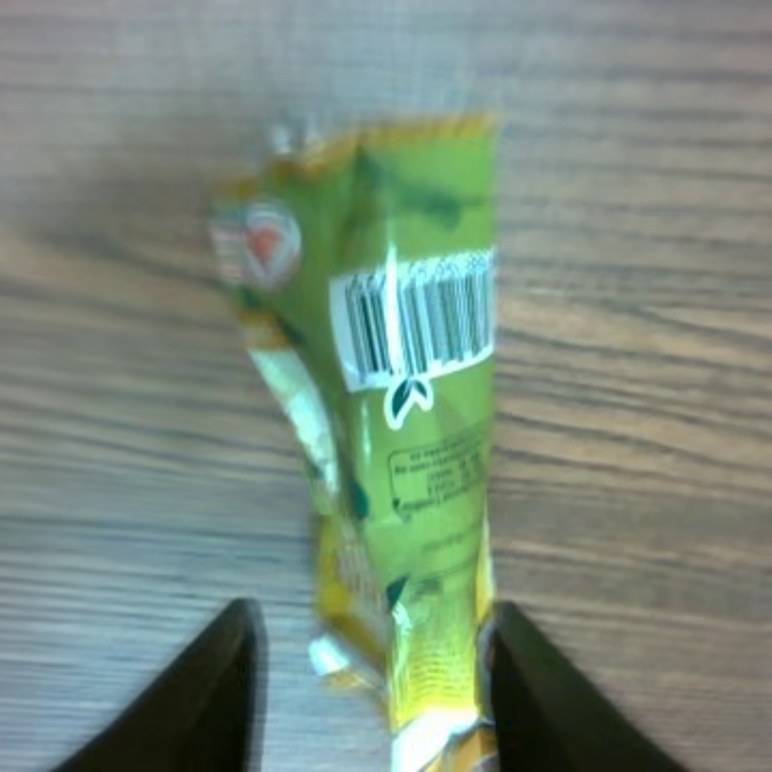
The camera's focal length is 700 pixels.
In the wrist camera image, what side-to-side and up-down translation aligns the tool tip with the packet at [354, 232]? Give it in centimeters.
left by 0.2, up by 4.8
